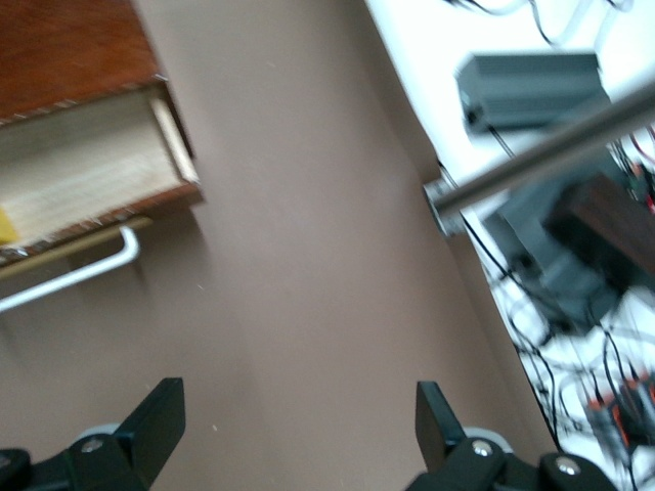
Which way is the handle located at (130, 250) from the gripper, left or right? Going by the photo, left.
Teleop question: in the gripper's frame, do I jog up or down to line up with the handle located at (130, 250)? It's up.
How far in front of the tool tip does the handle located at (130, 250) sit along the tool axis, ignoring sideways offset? 0.24 meters ahead.
